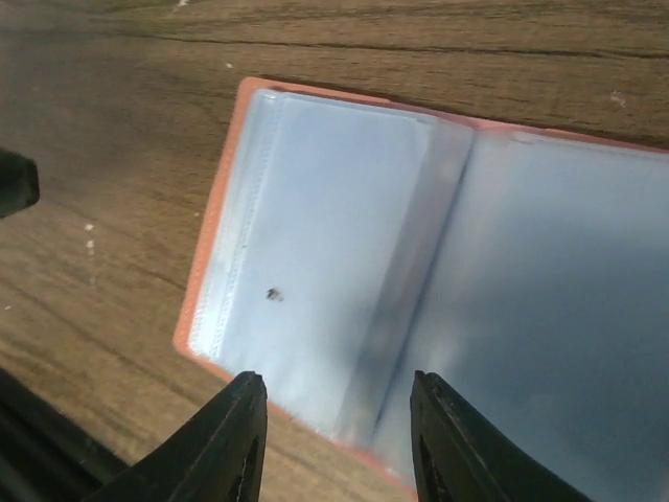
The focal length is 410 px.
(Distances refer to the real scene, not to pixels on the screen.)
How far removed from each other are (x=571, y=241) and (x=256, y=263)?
0.292 ft

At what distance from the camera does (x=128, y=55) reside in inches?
7.25

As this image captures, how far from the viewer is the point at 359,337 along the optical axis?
4.53 inches

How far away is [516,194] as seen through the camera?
100mm

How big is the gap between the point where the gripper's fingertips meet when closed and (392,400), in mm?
23

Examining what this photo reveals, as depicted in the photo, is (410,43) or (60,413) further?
(60,413)

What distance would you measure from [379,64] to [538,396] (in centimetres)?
10.5

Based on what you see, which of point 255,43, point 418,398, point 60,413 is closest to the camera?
point 418,398

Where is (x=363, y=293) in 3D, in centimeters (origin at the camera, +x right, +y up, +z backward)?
(0.9, -1.2, -11.5)

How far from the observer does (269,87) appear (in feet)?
0.479

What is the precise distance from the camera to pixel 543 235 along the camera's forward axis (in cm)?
9.7

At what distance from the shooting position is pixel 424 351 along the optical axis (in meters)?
0.108

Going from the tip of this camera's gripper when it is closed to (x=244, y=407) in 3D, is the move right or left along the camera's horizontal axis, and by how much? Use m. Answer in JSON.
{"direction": "left", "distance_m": 0.018}

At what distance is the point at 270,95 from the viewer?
0.433ft

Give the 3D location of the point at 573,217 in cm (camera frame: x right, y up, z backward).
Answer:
(5.6, 0.8, -9.4)

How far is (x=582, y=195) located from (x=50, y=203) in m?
0.232

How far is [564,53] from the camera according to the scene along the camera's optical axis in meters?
0.104

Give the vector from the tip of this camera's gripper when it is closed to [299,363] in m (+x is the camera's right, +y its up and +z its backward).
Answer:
(-0.012, 0.000, -0.029)

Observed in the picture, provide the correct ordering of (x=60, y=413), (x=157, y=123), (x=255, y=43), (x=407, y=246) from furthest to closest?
1. (x=60, y=413)
2. (x=157, y=123)
3. (x=255, y=43)
4. (x=407, y=246)

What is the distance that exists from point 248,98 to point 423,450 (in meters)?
0.125

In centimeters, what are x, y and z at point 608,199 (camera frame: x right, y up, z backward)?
(6.2, 1.2, -9.1)

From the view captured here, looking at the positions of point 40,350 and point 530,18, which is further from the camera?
point 40,350

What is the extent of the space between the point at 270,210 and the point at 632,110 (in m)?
0.100

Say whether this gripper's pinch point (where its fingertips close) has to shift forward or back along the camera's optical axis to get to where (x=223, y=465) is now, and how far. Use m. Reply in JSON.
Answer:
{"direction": "back", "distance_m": 0.032}

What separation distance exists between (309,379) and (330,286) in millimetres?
29

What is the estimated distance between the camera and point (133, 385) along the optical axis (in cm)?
17.3
